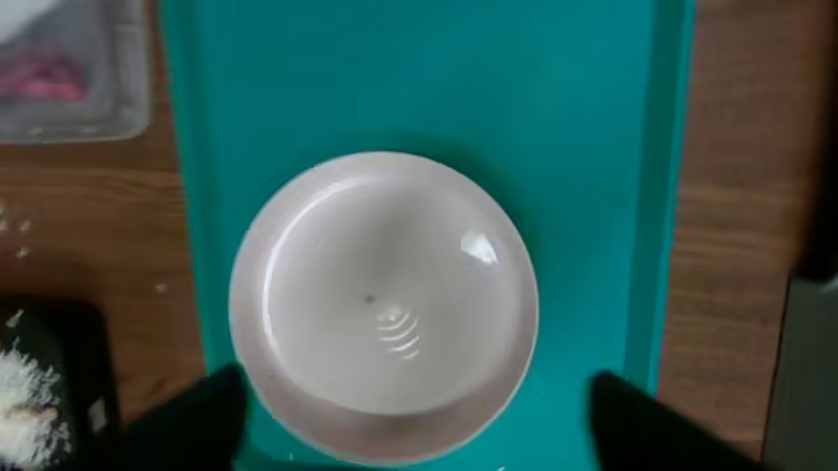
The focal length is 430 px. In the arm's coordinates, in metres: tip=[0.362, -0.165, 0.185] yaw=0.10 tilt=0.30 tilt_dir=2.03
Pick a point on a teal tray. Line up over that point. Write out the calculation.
Teal tray: at (528, 90)
Spot straight below the gripper: (450, 240)
Offset right in the picture: about 0.044 m
Offset up in the picture: about 0.091 m
Picture right, in the arm's axes = (cos(yaw), sin(yaw)) = (cos(0.10), sin(0.10)) = (0.995, 0.100)
Picture up, in the arm's axes = (-sin(yaw), cos(yaw)) = (-0.100, 0.995)
Move = offset right * picture right + offset up * picture up = 0.044 * (0.995, 0.100) + 0.091 * (-0.100, 0.995) = (0.035, 0.095) m
Target = tip + move = (0.362, -0.165) + (0.035, 0.095) = (0.397, -0.070) m
Length of the move = sqrt(0.035^2 + 0.095^2) = 0.101 m
Lined up already (within 0.02 m)? 0.101 >= 0.02, so no
